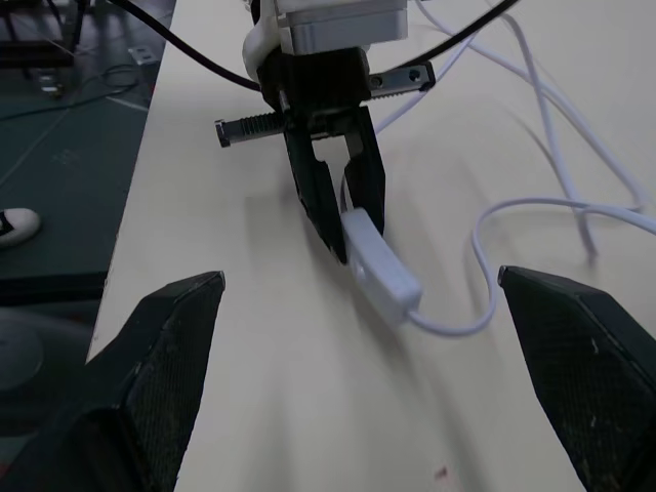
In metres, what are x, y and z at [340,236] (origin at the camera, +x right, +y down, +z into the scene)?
(0.009, -0.004, 0.192)

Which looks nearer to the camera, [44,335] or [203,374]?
[203,374]

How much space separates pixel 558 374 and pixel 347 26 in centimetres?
12.2

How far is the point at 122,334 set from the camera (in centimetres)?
6.7

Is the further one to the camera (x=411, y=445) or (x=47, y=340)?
(x=47, y=340)

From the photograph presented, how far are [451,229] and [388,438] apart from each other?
14.0 cm

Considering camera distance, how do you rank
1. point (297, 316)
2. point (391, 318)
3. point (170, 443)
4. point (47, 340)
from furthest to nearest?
point (47, 340), point (297, 316), point (391, 318), point (170, 443)

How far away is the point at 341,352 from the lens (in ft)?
0.688

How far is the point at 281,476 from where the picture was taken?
0.570ft

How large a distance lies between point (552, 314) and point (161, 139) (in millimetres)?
289

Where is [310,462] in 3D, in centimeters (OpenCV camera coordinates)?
(-0.6, 9.6, 17.8)

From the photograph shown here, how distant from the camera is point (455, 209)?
0.278 meters

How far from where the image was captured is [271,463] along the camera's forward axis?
0.578ft

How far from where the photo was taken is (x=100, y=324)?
209mm

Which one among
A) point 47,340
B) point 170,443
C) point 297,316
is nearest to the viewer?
point 170,443

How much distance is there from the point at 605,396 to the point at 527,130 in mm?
321

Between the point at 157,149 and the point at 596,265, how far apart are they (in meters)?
0.308

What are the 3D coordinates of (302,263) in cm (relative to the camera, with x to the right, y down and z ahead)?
(-1.2, 1.1, 24.0)

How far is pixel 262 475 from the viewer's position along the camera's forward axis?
0.568 feet

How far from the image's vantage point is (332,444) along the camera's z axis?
0.183 metres

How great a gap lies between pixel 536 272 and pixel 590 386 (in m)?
0.032

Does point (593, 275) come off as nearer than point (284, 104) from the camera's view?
No

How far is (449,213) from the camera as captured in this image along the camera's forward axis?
27.5cm
